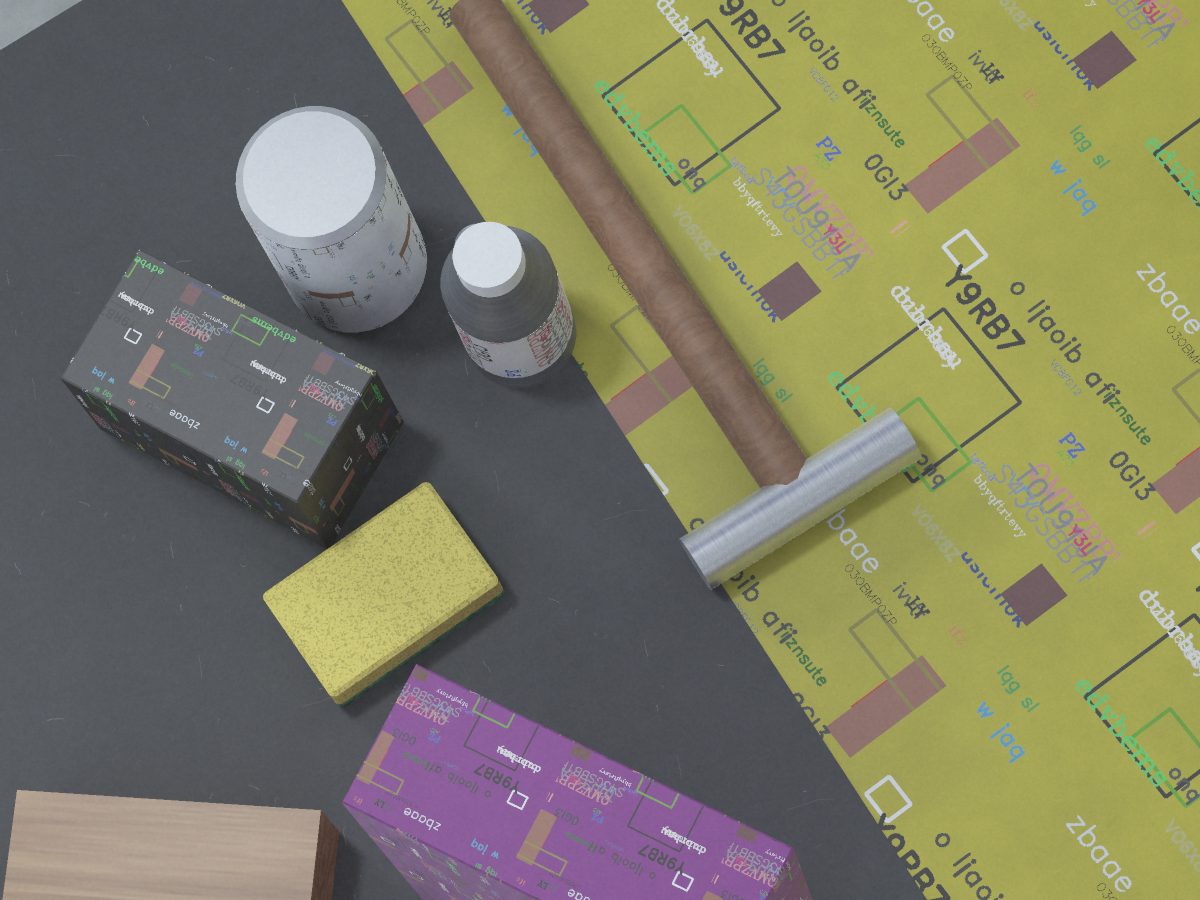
What's the z-distance of the box near (234, 398) from the camera? -> 5.9 feet.
What's the z-distance of the can near (332, 218) from the camera? -> 5.8 feet.
What's the z-distance of the spot at (130, 195) from the camera? -> 6.3 feet.
What's the z-distance of the spot at (354, 331) from the camera? -> 6.2 feet.
